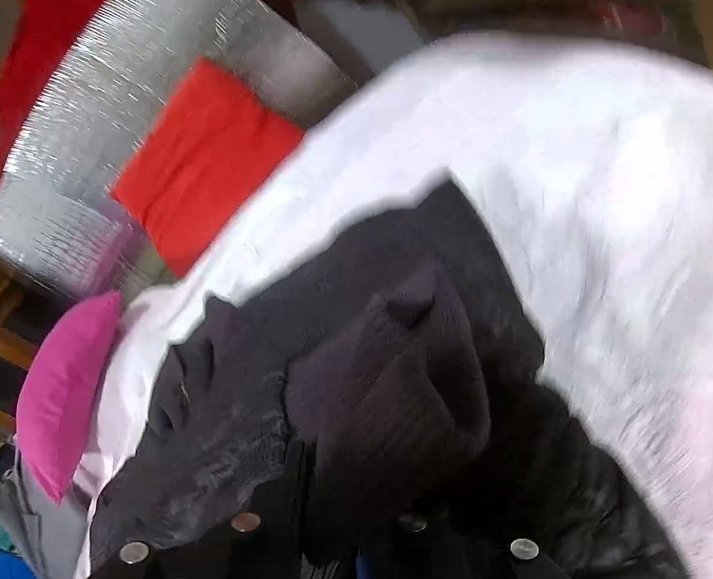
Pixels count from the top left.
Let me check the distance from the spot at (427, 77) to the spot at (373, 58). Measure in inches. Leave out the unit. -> 21.7
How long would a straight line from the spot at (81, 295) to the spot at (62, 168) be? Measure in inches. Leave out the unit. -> 15.8
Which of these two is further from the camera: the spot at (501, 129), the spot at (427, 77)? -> spot at (427, 77)
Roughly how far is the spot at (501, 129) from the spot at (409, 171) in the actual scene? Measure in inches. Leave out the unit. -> 3.3
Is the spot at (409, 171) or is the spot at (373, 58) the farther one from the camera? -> spot at (373, 58)
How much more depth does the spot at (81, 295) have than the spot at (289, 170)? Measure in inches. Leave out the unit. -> 13.6
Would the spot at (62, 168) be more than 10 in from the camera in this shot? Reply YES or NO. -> YES.
